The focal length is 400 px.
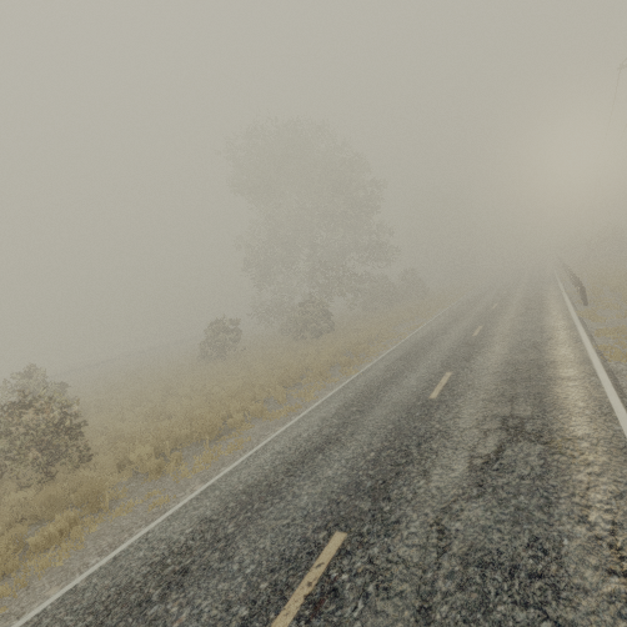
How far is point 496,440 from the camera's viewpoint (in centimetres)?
684

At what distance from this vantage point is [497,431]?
7.16 metres

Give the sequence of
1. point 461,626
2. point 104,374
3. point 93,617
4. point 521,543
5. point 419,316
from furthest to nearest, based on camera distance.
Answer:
point 104,374 → point 419,316 → point 93,617 → point 521,543 → point 461,626

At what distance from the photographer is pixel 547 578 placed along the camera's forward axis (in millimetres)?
3838

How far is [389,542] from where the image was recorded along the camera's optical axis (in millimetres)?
4843

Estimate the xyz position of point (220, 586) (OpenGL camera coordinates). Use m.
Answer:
(-1.10, -3.26, -4.81)

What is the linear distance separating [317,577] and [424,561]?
3.98 ft

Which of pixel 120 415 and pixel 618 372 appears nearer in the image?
pixel 618 372

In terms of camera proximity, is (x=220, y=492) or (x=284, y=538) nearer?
(x=284, y=538)

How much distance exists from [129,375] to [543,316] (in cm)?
2643

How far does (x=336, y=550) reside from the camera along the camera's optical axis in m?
4.93

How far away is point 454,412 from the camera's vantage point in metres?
8.46

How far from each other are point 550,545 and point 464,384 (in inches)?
242

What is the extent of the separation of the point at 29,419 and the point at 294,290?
26746mm

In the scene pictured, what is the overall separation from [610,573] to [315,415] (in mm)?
7560

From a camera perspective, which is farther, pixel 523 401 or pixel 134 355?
pixel 134 355

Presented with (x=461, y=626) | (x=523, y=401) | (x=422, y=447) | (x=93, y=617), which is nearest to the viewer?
(x=461, y=626)

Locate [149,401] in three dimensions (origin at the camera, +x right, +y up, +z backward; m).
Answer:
(-7.22, -3.89, -17.90)

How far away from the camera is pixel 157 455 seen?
11012 millimetres

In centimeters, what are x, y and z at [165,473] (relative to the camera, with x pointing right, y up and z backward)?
(-349, -381, -960)

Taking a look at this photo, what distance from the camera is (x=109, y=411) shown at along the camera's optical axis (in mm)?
18899

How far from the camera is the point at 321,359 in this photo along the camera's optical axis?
1812 cm
